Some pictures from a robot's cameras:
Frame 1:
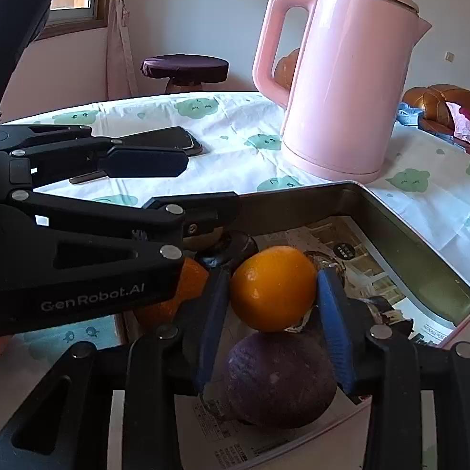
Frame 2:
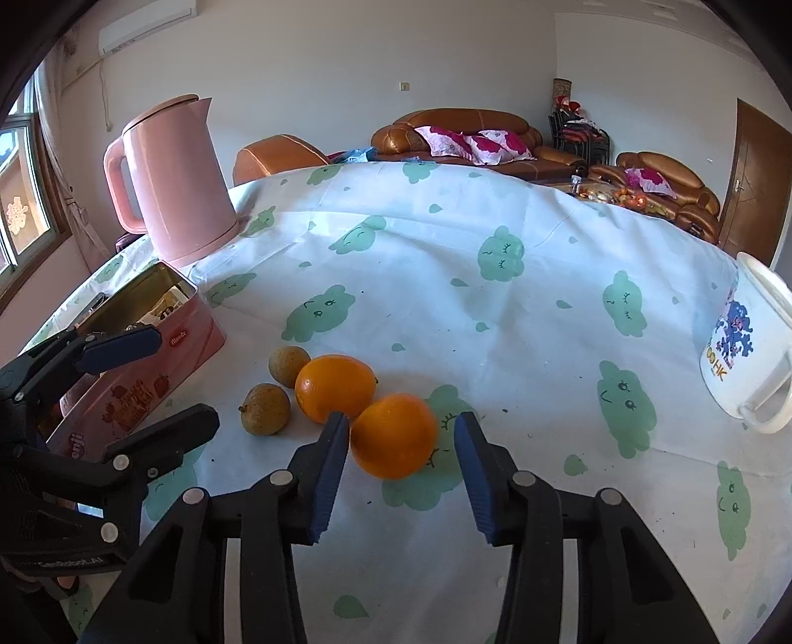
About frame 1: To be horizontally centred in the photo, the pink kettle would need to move left.
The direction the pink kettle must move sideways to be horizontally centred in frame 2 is right.
